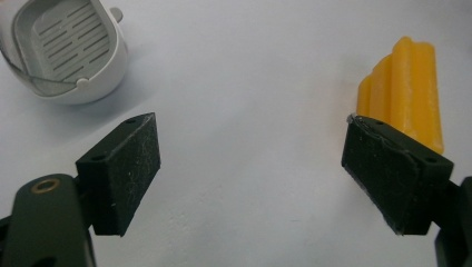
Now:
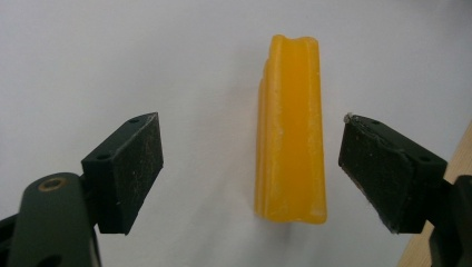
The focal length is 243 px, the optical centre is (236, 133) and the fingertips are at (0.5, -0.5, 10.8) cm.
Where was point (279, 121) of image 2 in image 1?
[409, 84]
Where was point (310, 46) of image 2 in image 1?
[429, 48]
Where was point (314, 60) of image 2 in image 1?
[432, 57]
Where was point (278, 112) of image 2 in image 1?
[408, 79]
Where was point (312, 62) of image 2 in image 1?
[431, 58]
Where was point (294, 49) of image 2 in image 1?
[418, 48]
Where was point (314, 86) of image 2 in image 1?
[433, 71]
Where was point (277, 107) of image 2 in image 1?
[408, 76]
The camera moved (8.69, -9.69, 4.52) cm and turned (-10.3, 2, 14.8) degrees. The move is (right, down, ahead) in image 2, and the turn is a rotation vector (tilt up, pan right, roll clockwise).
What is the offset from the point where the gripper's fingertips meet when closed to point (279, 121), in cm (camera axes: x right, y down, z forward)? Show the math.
Same point in image 1: (409, 84)
Lens distortion: small
Corrected for the turn = (409, 84) rotated by (10.3, -2, -14.8) degrees = (384, -6)
Shift in y = -6 - 121 = -127 px
Pixels from centre = -6 - 133 = -139 px
Depth = (focal length · move down - pixels from centre · move ahead) / shift = (243 · (-9.69) - (-139) · 4.52) / (-127) = (-2354.67 - (-628.28)) / (-127) = -1726.39 / (-127) = 13.6 cm
Right of the camera = (x - centre x) · depth / focal length = (279 - 236) · 13.6 / 243 = 2.4 cm
Down from the camera = (y - centre y) · depth / focal length = (121 - 133) · 13.6 / 243 = -0.7 cm
From the fingertips = (right, down, depth) - fingertips = (2.4, -0.7, 13.6) - (0.5, -0.5, 10.8) = (1.9, -0.2, 2.8) cm
If I closed now, would that point be between the fingertips? no
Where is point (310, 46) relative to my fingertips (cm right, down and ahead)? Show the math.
Same point in image 1: (429, 48)
Lens distortion: small
Corrected for the turn = (429, 48) rotated by (10.3, -2, -14.8) degrees = (399, -53)
Shift in y = -53 - 46 = -99 px
Pixels from centre = -53 - 133 = -186 px
Depth = (focal length · move down - pixels from centre · move ahead) / shift = (243 · (-9.69) - (-186) · 4.52) / (-99) = (-2354.67 - (-840.72)) / (-99) = -1513.95 / (-99) = 15.3 cm
Right of the camera = (x - centre x) · depth / focal length = (310 - 236) · 15.3 / 243 = 4.7 cm
Down from the camera = (y - centre y) · depth / focal length = (46 - 133) · 15.3 / 243 = -5.5 cm
From the fingertips = (right, down, depth) - fingertips = (4.7, -5.5, 15.3) - (0.5, -0.5, 10.8) = (4.2, -5.0, 4.5) cm
If I closed now, would that point be between the fingertips? no
